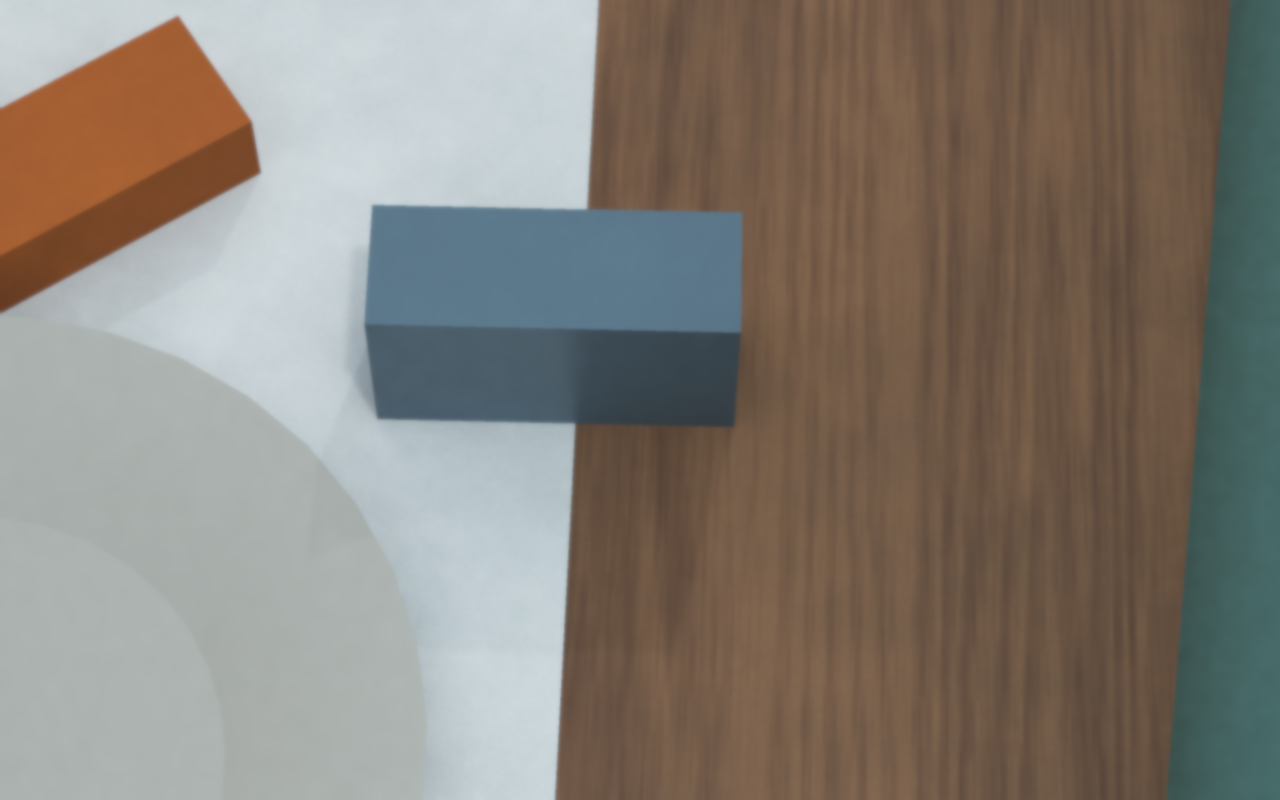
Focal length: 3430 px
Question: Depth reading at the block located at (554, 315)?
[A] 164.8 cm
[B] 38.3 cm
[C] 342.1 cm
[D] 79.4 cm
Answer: D

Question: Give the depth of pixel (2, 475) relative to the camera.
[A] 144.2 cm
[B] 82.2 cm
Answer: B

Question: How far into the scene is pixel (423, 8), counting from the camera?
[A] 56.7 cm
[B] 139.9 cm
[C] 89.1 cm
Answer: C

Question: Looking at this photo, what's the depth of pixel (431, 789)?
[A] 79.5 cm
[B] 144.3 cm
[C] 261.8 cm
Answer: A

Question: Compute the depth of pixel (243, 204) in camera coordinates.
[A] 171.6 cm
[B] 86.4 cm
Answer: B

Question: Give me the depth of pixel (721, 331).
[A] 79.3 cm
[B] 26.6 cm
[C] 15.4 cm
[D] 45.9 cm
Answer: A

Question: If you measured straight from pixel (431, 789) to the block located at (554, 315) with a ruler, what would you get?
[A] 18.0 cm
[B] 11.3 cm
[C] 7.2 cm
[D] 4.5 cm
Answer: B

